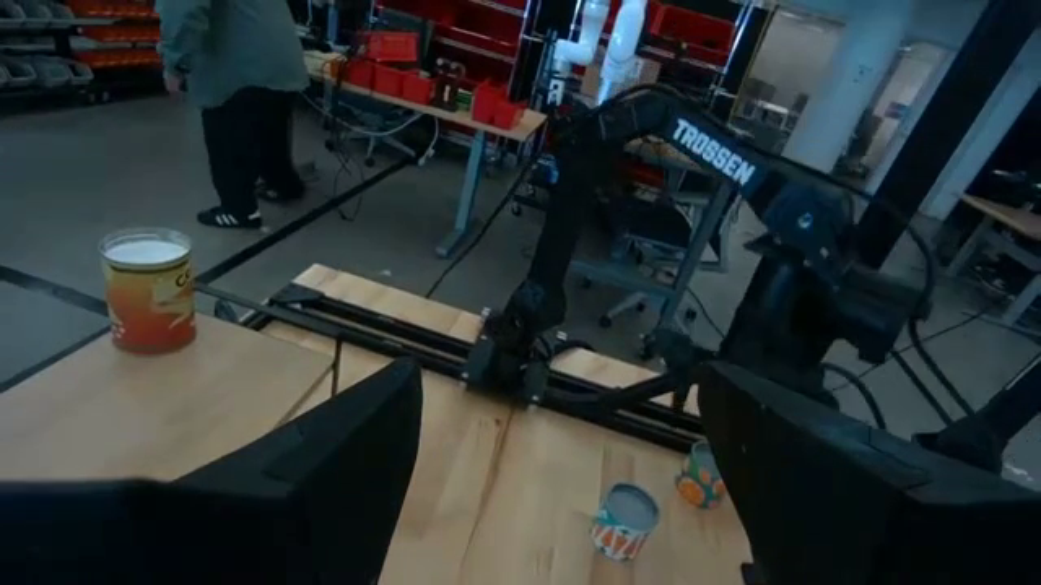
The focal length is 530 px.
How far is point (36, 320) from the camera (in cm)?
189.1
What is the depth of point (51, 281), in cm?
209.1
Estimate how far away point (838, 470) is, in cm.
6.8
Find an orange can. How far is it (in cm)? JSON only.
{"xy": [147, 291], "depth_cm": 45.1}
